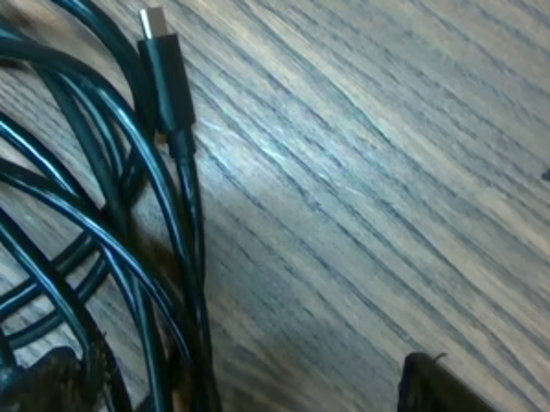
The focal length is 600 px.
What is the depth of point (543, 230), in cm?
15.9
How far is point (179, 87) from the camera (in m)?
0.152
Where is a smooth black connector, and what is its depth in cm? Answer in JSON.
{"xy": [160, 52], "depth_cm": 15.2}
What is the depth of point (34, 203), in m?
0.150
